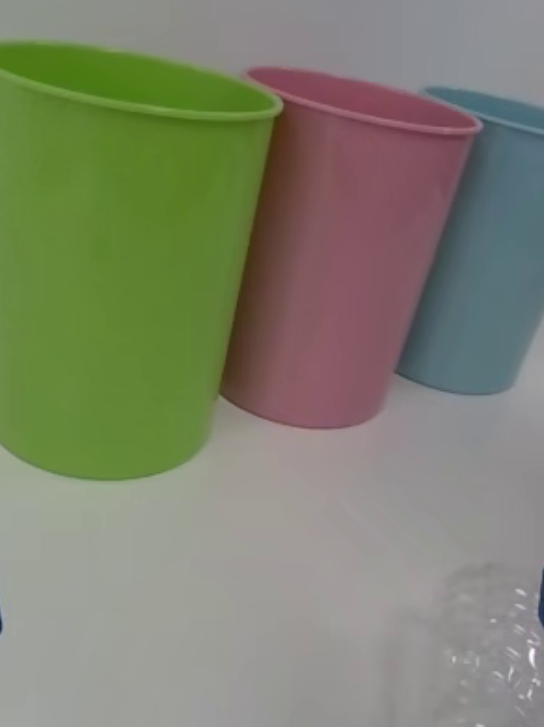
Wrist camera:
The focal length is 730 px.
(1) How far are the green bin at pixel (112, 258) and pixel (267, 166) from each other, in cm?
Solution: 13.9cm
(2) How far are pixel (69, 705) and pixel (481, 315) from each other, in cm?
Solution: 42.8cm
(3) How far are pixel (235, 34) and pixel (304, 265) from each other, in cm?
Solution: 20.6cm
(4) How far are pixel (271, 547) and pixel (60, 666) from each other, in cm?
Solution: 13.9cm
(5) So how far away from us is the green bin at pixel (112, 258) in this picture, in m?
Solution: 0.376m
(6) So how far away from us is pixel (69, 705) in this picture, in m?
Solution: 0.313m
